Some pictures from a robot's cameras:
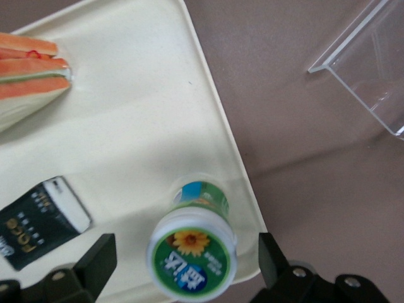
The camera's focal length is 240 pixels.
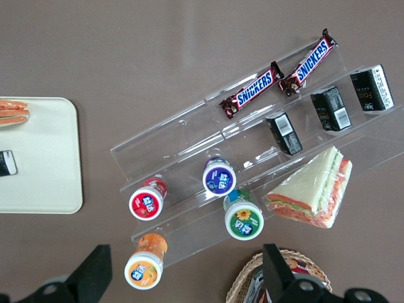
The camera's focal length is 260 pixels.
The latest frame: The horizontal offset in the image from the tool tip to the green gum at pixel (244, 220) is 6.4 cm right.
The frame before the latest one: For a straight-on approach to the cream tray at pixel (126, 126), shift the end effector 5.9 cm left and 6.8 cm up.
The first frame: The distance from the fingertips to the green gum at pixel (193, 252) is 1.6 cm.
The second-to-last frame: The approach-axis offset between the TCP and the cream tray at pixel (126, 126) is 6.6 cm.
